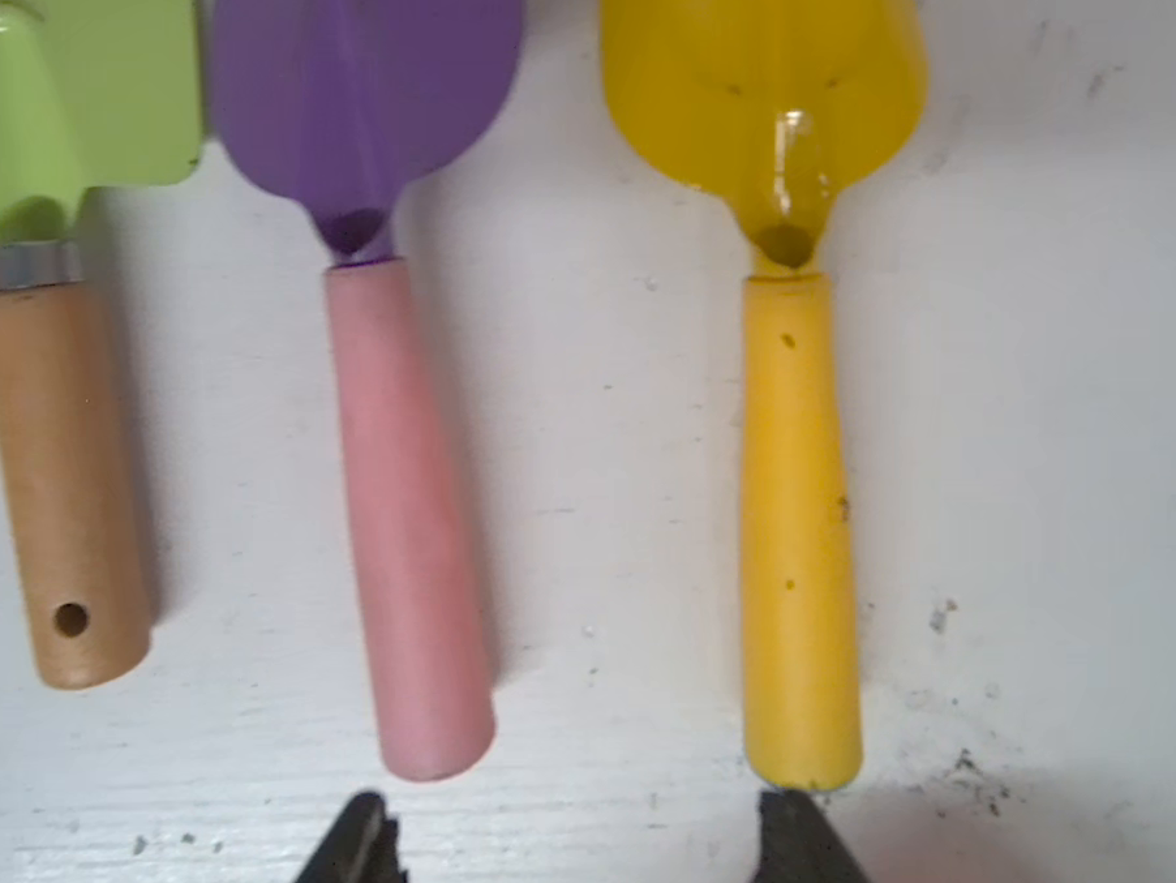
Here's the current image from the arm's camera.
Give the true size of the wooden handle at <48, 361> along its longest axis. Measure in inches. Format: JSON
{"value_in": 3.1}
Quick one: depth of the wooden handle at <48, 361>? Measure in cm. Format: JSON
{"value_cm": 17.8}
